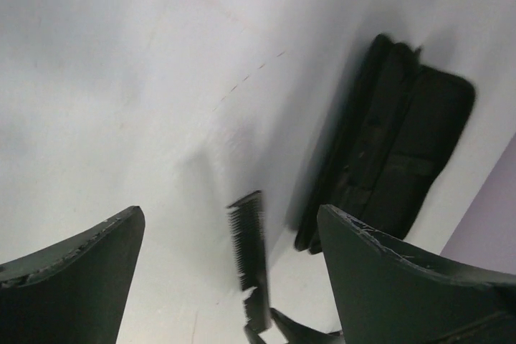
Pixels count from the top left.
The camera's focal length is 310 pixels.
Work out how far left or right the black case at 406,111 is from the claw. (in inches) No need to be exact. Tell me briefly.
My estimate is 8in right.
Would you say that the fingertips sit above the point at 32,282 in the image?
Yes.
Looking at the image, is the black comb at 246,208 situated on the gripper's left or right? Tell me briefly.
Going by the photo, right.
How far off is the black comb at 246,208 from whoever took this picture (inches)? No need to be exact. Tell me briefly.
The depth is 8in.
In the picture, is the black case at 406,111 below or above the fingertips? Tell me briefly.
In the picture, the black case at 406,111 is above the fingertips.
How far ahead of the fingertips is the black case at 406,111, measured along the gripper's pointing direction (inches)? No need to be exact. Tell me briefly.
Still 7in.
